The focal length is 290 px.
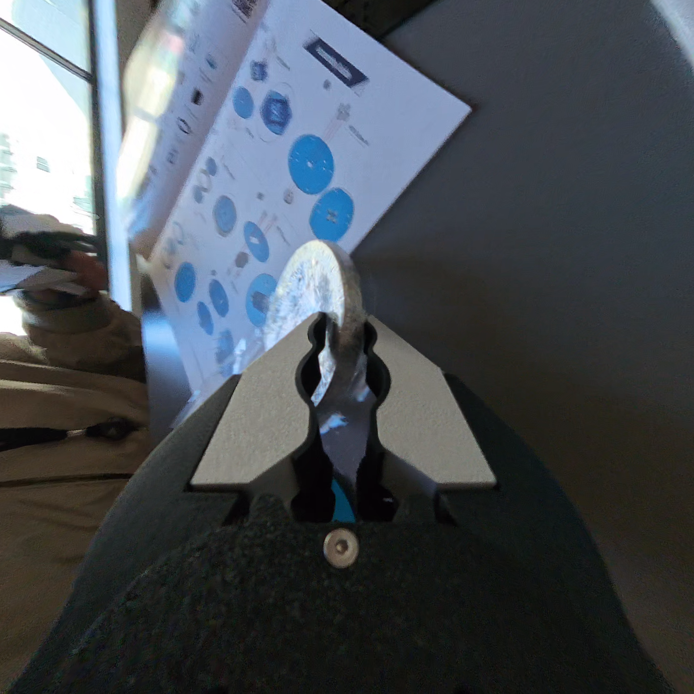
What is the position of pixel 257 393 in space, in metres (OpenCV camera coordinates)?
(-0.027, 0.014, 0.087)

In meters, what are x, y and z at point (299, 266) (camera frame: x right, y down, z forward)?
(-0.026, -0.044, 0.161)

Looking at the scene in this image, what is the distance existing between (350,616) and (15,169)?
2511 mm

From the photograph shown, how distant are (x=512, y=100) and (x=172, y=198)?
1.018ft

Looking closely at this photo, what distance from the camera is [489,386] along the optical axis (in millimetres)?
127

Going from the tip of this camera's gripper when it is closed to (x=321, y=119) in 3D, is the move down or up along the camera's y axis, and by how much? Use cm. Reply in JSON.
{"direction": "up", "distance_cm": 13.4}

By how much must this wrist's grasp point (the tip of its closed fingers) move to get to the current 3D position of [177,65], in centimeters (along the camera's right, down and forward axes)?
(-15.9, -24.9, 12.2)

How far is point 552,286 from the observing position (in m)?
0.12

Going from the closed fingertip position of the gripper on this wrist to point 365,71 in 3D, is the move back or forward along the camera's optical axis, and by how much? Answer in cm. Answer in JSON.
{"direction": "forward", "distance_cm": 2.0}

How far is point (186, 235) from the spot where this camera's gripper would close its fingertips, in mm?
226

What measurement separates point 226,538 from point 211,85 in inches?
14.04

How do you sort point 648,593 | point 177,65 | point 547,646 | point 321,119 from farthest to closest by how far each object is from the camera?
point 177,65, point 321,119, point 648,593, point 547,646

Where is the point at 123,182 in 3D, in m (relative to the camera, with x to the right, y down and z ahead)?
(-0.278, -0.204, 0.362)

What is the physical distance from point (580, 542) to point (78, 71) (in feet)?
10.19

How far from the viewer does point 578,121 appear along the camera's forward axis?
0.374 feet

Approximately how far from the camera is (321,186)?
0.619 ft

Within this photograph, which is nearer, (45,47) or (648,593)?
(648,593)

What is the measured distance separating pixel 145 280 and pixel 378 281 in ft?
1.02

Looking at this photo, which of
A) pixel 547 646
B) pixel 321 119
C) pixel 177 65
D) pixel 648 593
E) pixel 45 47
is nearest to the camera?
pixel 547 646

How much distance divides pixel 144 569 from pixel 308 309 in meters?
0.12

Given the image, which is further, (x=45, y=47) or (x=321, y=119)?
(x=45, y=47)

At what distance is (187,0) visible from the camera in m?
0.26

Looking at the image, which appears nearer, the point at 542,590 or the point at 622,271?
the point at 542,590

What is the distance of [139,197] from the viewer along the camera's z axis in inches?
13.15

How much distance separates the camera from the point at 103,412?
39.0 cm

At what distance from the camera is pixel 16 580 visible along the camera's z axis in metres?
0.26

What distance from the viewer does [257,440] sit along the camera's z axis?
0.240 ft
